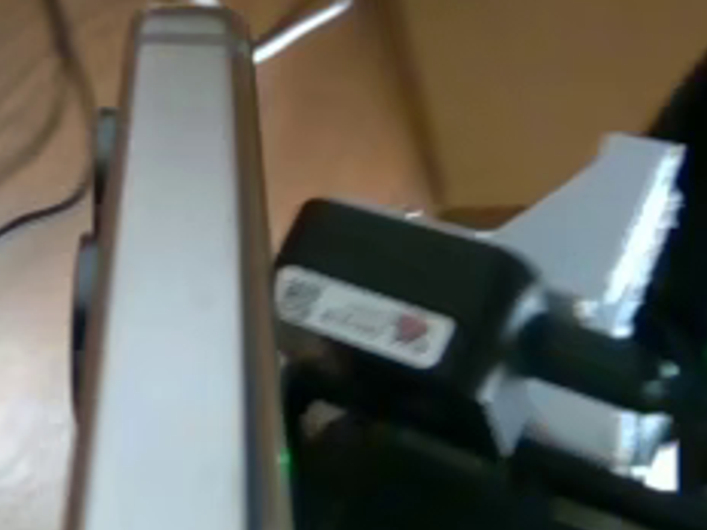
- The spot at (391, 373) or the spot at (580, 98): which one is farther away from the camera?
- the spot at (580, 98)
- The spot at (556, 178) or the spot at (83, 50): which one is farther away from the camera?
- the spot at (556, 178)
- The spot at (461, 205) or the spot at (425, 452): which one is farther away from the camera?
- the spot at (461, 205)
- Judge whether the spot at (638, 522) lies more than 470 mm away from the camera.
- no
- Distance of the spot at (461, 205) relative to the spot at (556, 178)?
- 96 mm
